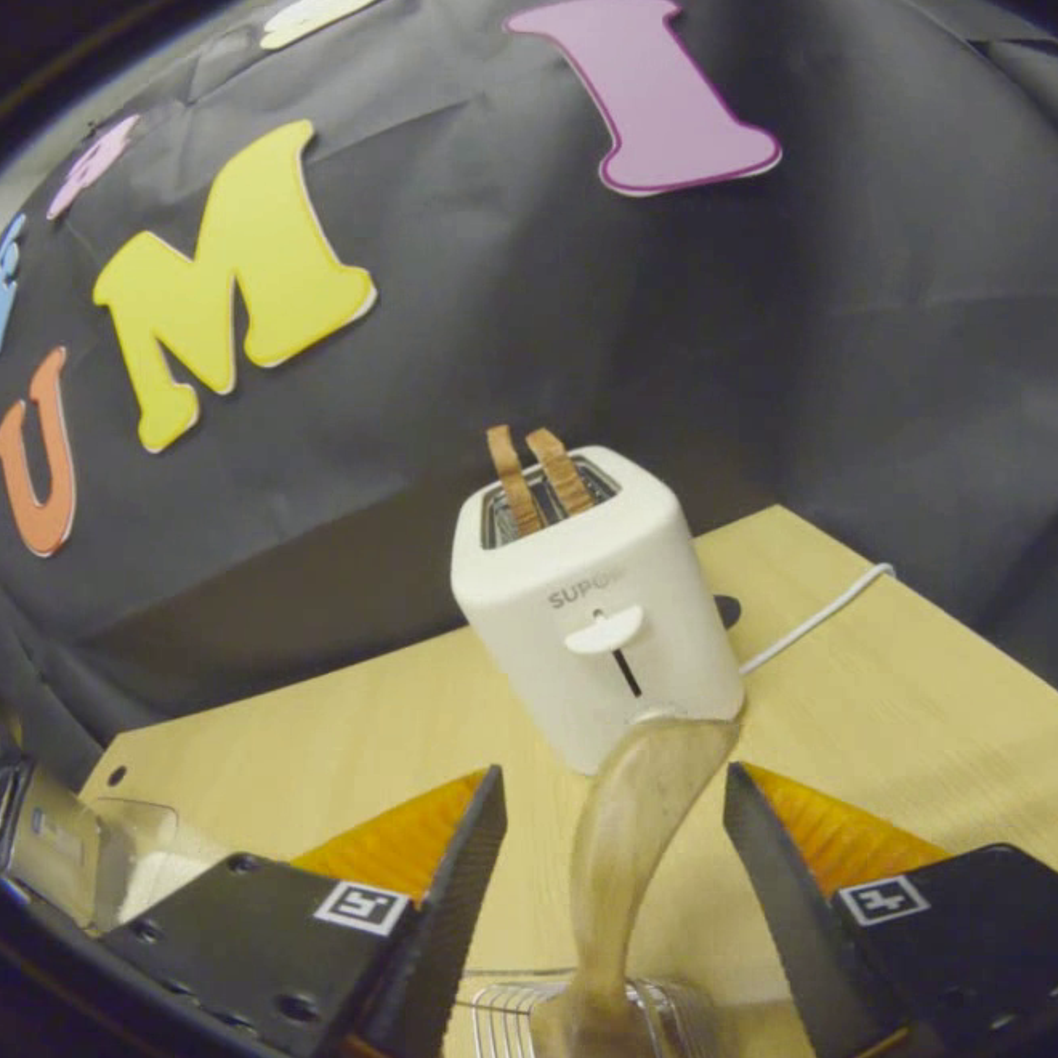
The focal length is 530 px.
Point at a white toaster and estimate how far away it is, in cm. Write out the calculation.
Position in the image: (585, 593)
Edges: (488, 650), (698, 566)
Span in the image = √((698 - 488)² + (650 - 566)²) = 226 px
Physical span ≈ 10.6 cm
Depth = focal length × physical span / span in the image = 530 × 10.6 / 226 = 24.9 cm
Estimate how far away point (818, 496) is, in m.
0.48
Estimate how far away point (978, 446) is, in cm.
39.1
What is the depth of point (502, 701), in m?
0.40
